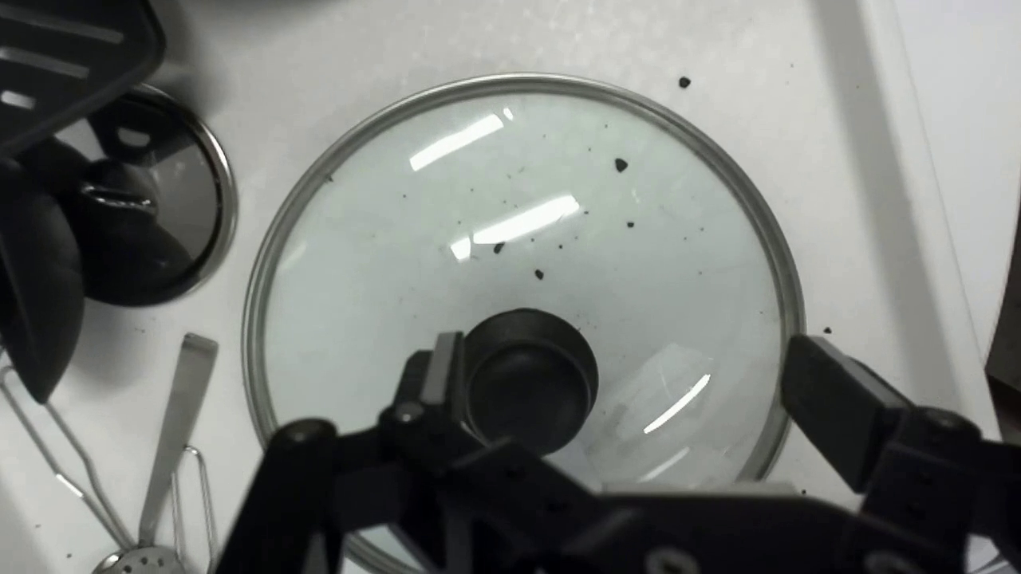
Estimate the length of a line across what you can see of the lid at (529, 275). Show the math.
Actual size ≈ 24.9 cm
Opposite edges: (268, 236), (802, 316)
Apparent size = sqrt((802 - 268)^2 + (316 - 236)^2) = 540 px
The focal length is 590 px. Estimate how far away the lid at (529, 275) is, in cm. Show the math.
Distance from the camera = focal length * actual size / apparent size = 590 * 24.9 / 540 = 27.2 cm
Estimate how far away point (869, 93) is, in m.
0.250
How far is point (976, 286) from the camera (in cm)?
27.3
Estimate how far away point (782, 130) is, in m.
0.264
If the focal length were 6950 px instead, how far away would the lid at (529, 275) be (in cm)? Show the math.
Distance from the camera = focal length * actual size / apparent size = 6950 * 24.9 / 540 = 320.5 cm
